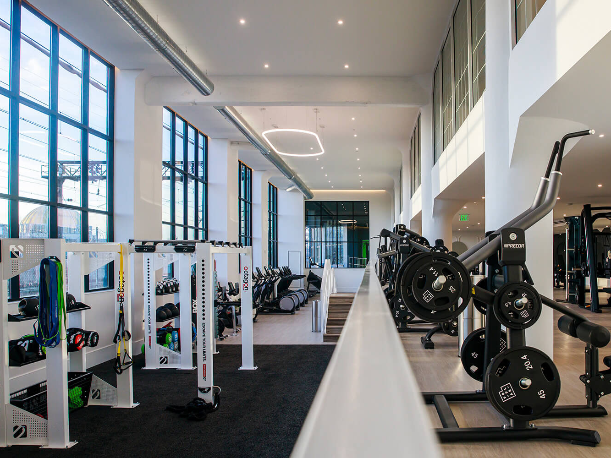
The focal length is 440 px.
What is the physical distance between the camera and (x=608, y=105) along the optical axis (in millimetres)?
4182

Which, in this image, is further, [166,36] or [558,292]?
[558,292]

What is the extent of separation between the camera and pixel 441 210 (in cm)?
967

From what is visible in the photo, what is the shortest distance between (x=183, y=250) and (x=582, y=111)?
4.48m

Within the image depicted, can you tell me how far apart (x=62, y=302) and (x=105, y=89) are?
16.8 feet

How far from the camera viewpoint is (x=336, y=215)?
78.0 feet

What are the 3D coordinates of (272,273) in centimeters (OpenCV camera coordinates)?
(-118, 163, 1600)

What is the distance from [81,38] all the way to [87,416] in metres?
5.62

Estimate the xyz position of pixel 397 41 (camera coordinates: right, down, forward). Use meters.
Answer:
(1.55, -3.15, 7.39)

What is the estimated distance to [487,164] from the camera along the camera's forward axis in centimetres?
510

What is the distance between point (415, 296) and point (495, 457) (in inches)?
45.5

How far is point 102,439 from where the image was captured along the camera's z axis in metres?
3.98

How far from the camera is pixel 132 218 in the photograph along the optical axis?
7.77m

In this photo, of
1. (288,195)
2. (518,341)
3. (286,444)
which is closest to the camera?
(518,341)

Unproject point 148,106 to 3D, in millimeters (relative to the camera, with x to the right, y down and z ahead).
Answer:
(-3000, -2349, 8416)

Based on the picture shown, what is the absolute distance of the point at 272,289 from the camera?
15257 mm

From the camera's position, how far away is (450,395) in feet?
12.9

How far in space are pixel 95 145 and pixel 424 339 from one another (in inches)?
244

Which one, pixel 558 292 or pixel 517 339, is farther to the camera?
pixel 558 292

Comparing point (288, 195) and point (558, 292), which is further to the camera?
point (288, 195)

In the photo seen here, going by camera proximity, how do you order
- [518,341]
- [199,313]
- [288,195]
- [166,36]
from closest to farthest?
[518,341]
[199,313]
[166,36]
[288,195]

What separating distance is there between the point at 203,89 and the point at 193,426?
5711 mm

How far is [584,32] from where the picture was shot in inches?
124
